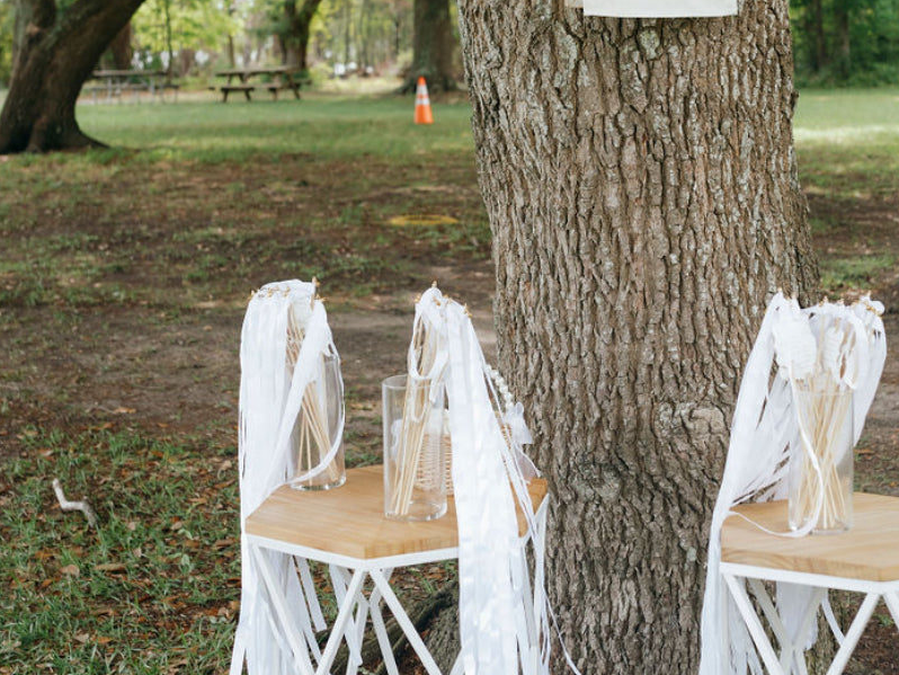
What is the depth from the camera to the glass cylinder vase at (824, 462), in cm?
268.0
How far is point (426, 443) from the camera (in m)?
2.811
